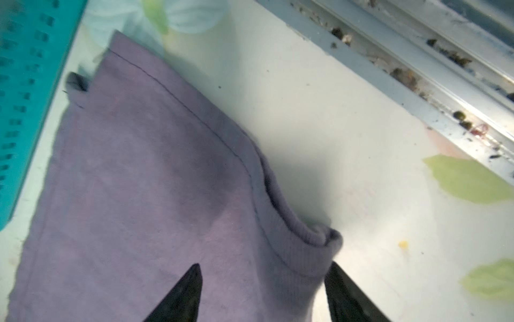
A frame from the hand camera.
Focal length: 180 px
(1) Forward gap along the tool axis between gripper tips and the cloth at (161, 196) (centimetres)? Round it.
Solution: 4 centimetres more.
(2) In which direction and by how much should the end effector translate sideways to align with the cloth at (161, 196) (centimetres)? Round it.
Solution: Around 7 centimetres to the left.
